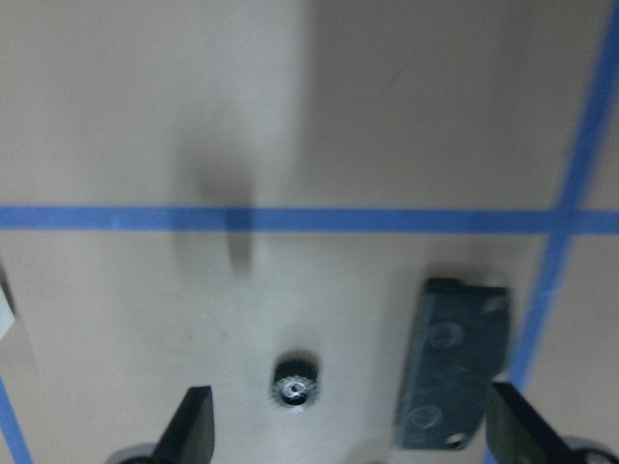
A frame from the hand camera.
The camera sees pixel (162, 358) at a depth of 20.0 cm.
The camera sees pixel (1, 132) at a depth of 15.7 cm.
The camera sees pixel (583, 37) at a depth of 14.3 cm.
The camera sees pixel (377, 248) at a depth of 17.7 cm.
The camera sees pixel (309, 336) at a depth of 19.6 cm.
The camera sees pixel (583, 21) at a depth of 14.1 cm.
